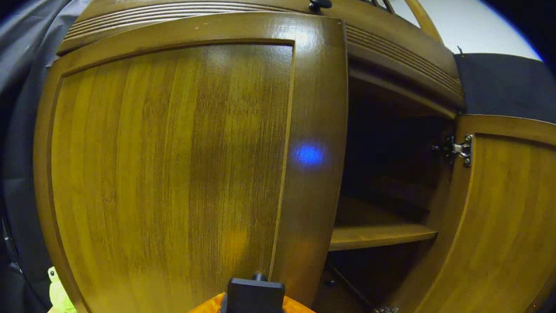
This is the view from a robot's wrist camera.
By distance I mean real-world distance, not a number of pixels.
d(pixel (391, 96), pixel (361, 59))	85 millimetres.
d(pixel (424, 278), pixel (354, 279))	245 millimetres.
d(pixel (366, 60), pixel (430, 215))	300 millimetres.
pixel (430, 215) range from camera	315 millimetres.
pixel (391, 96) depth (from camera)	263 millimetres.
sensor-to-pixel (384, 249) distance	414 millimetres.
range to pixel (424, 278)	281 millimetres.
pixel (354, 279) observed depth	481 millimetres.
